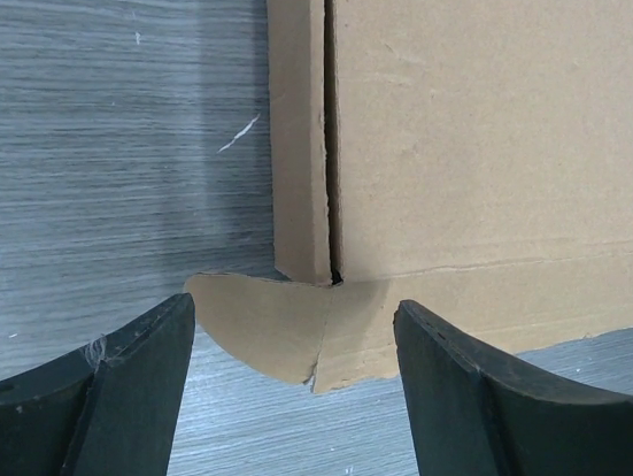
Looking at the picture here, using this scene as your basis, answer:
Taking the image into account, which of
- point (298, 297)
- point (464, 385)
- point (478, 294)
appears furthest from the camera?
point (478, 294)

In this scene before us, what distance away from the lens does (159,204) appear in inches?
7.60

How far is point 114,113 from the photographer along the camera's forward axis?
183 mm

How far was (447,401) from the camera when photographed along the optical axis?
9.8 centimetres

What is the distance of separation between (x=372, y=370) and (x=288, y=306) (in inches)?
1.96

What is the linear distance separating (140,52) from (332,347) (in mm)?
143

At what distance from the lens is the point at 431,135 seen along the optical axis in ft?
0.533

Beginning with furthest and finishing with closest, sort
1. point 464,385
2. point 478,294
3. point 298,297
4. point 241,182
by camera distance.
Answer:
point 241,182 > point 478,294 > point 298,297 > point 464,385

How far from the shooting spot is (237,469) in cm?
21.7

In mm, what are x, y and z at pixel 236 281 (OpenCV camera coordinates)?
(-28, 15, 153)

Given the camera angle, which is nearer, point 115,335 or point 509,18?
point 115,335

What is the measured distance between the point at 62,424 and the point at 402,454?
22.7 centimetres

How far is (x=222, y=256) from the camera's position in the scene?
205 mm

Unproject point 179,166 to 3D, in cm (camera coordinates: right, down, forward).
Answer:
(-6.0, -3.1, 19.4)

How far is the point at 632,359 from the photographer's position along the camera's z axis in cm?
31.2

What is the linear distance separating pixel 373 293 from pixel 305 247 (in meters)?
0.030

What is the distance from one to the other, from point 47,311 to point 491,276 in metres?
0.181

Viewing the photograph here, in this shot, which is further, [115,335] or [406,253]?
[406,253]

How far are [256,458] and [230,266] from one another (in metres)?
0.099

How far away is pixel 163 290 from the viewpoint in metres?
0.197

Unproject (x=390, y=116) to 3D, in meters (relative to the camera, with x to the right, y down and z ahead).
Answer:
(0.025, -0.041, 0.156)

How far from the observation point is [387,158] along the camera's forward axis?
157mm
